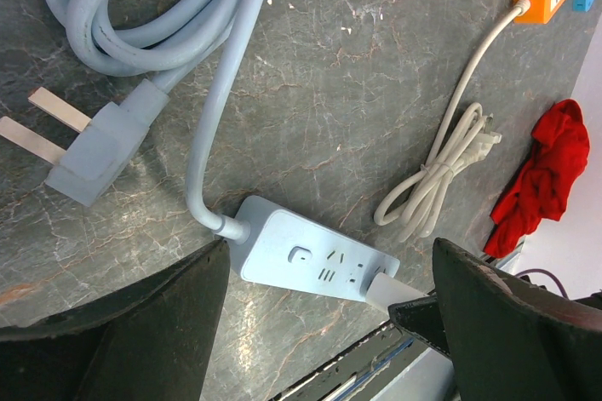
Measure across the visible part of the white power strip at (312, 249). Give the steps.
Physical size: about 4.3 cm
Opposite edges: (295, 289), (323, 227)
Apparent size = sqrt((323 - 295)^2 + (289 - 227)^2) = 68 px
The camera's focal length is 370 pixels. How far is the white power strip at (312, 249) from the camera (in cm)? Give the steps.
Depth = focal length * physical size / apparent size = 370 * 4.3 / 68 = 23.4 cm
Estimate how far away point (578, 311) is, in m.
0.076
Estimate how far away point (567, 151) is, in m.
0.574
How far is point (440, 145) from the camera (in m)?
0.348
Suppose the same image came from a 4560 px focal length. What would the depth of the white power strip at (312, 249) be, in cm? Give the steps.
Depth = focal length * physical size / apparent size = 4560 * 4.3 / 68 = 288.4 cm
